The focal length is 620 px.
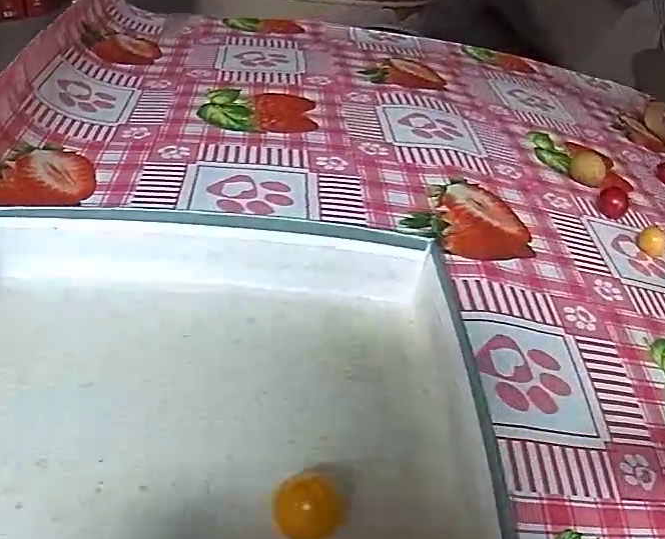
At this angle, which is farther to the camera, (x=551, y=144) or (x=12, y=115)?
(x=551, y=144)

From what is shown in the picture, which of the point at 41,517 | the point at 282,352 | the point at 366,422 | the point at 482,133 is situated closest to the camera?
the point at 41,517

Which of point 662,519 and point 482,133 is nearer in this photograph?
point 662,519

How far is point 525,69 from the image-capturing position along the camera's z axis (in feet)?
2.130

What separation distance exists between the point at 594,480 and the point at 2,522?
224mm

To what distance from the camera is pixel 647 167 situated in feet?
1.668

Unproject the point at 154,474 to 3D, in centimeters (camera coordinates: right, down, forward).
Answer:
(-5.8, 6.8, 19.1)

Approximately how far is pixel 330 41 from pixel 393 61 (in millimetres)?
73

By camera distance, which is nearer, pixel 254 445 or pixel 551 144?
pixel 254 445

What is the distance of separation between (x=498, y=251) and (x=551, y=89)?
361 mm

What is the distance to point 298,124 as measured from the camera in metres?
0.433

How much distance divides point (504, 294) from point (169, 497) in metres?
0.197

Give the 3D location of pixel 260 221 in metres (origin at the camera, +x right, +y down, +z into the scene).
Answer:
(-0.030, -0.021, 0.264)

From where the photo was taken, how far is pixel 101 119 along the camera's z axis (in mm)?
407

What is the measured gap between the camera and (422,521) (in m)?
0.196

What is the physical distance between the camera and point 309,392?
0.761 feet

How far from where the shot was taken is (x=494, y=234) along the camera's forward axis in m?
0.353

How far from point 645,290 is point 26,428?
1.115 ft

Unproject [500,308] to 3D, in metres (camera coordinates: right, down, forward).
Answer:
(0.083, 0.016, 0.299)

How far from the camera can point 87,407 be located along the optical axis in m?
0.208

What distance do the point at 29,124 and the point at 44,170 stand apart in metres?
0.047

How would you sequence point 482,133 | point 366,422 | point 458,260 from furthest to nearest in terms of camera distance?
point 482,133
point 458,260
point 366,422

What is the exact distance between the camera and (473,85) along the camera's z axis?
22.38 inches
